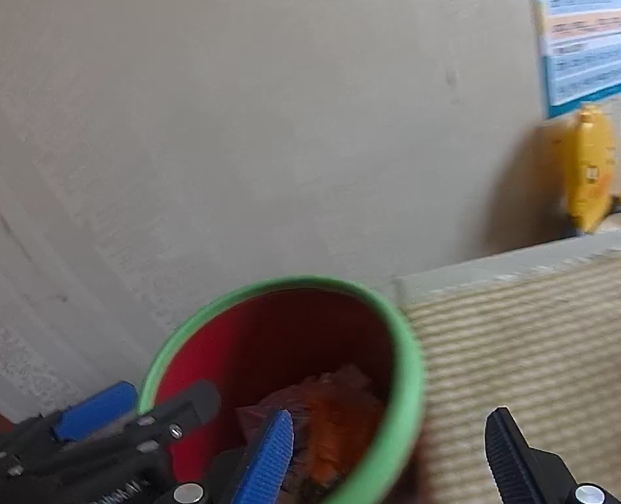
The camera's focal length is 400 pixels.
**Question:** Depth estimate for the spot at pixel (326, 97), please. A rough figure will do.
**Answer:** 47 centimeters

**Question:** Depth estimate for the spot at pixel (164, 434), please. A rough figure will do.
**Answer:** 14 centimeters

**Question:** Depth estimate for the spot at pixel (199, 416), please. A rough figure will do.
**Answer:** 16 centimeters

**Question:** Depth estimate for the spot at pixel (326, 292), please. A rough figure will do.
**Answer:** 35 centimeters

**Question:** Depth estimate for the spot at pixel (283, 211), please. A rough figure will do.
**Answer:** 53 centimeters

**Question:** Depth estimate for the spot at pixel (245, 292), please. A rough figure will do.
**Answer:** 38 centimeters

